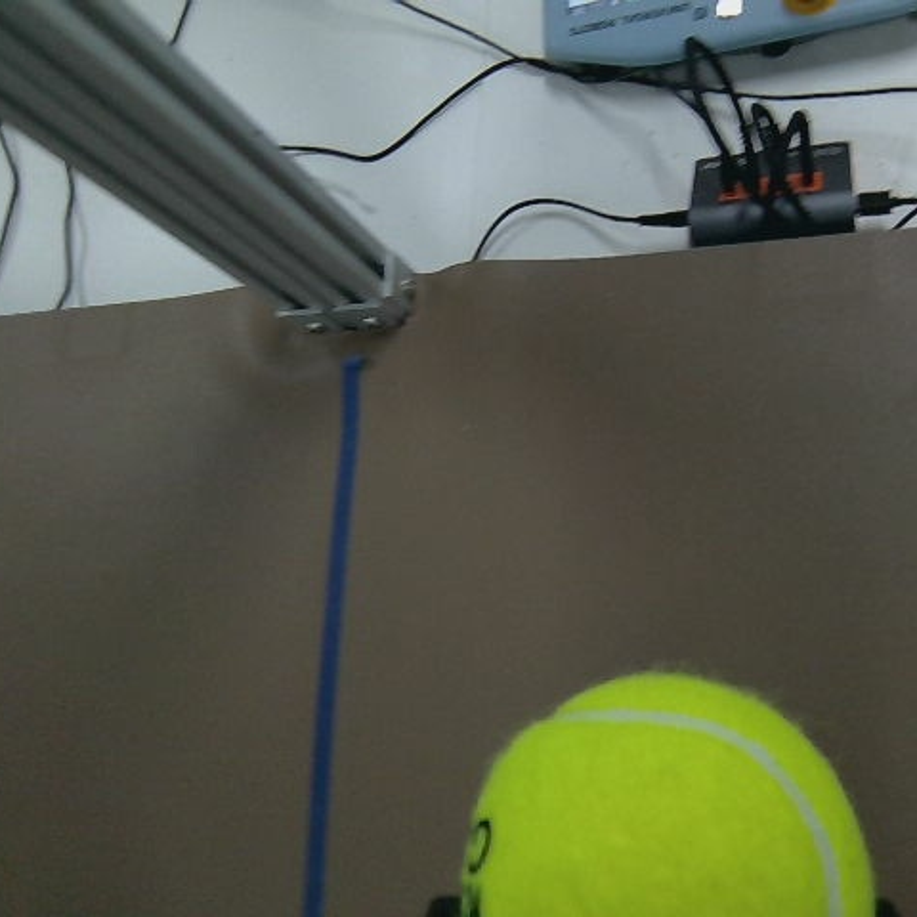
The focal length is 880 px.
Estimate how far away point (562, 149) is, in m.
0.592
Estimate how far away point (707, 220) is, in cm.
50.5
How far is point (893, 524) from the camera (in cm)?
36.6
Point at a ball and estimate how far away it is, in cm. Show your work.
Position in the image: (663, 797)
Edge pixels: (482, 794), (843, 794)
Size in pixels = 843 - 482 = 361 px
True size ~ 5.9 cm
Depth = focal length * true size / size in pixels = 880 * 5.9 / 361 = 14.4 cm
